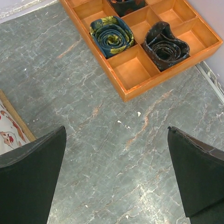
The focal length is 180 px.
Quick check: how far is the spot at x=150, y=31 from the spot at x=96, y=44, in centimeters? ~11.9 centimeters.
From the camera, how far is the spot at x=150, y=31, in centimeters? ~37.8 centimeters.
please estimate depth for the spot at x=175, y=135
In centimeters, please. ~12.8 centimeters.
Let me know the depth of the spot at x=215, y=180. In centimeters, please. ~7.1 centimeters.
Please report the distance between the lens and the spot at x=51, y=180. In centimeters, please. ~12.2 centimeters.
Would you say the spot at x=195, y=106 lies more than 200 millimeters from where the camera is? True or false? True.
